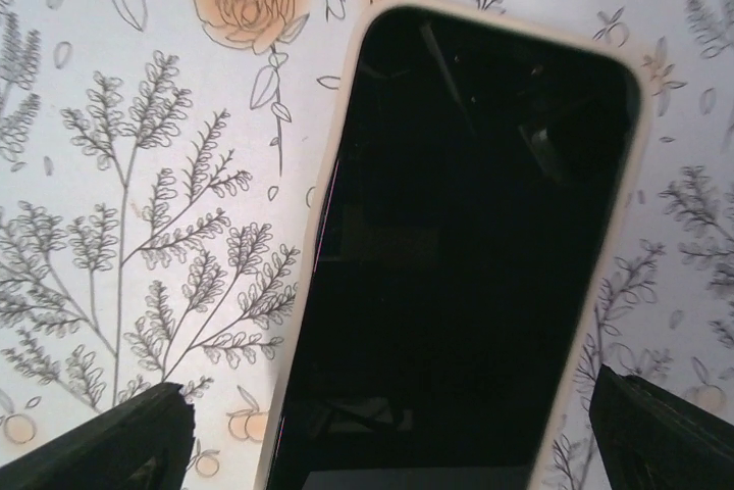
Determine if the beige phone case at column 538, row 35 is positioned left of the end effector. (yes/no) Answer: No
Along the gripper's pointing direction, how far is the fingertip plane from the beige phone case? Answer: Approximately 0.056 metres.
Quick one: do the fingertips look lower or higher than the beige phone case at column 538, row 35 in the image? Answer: The fingertips are lower in the image.
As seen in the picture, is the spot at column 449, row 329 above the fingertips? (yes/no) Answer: Yes.
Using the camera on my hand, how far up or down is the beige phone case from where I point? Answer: Move 0.073 metres up.
